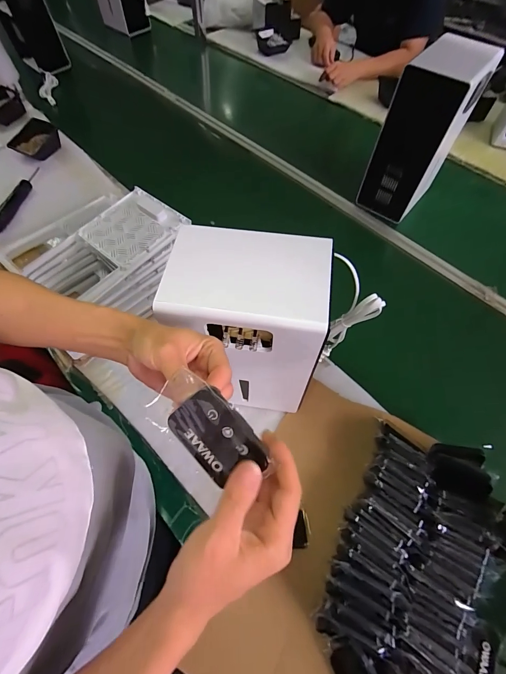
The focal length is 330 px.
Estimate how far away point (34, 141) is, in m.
1.07
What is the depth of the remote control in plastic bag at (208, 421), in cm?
28.1
